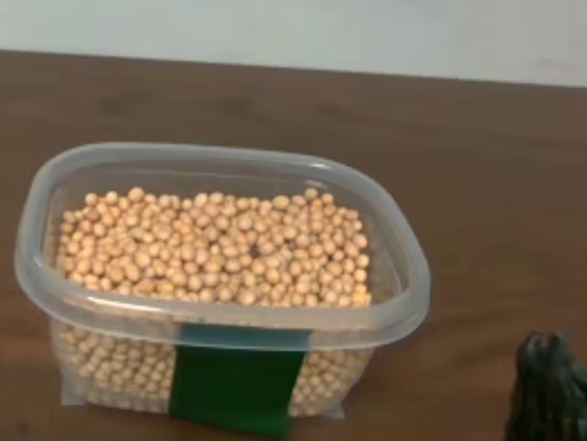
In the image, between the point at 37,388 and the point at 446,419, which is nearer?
the point at 37,388

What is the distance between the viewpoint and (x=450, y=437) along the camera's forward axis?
0.33 meters

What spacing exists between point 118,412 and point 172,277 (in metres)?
0.06

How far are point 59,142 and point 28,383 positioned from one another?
0.684 ft

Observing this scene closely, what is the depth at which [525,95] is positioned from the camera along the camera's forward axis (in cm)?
65.4

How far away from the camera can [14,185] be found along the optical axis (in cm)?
41.5

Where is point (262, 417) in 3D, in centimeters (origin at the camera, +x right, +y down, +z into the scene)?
(-1.4, 7.9, 30.3)

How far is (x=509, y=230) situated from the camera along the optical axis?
1.547ft

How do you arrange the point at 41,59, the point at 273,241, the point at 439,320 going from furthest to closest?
the point at 41,59, the point at 439,320, the point at 273,241

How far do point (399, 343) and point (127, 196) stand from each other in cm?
14.7

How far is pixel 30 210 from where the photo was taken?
0.924 feet

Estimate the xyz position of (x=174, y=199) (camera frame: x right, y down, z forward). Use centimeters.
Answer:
(-5.6, -1.0, 33.7)

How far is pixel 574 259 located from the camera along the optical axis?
0.46 metres

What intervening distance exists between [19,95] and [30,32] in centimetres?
8.9

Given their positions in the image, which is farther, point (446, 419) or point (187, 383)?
point (446, 419)

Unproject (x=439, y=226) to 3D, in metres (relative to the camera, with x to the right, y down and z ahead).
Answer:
(0.082, 0.002, 0.461)

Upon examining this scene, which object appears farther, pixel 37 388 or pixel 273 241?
pixel 273 241

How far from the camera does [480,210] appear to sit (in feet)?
1.59

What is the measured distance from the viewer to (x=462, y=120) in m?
0.59

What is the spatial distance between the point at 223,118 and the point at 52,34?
171mm

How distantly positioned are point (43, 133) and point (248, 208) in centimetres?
20.2

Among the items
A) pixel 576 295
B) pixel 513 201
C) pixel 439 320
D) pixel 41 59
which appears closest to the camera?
pixel 439 320

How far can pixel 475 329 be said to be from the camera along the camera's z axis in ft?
1.27
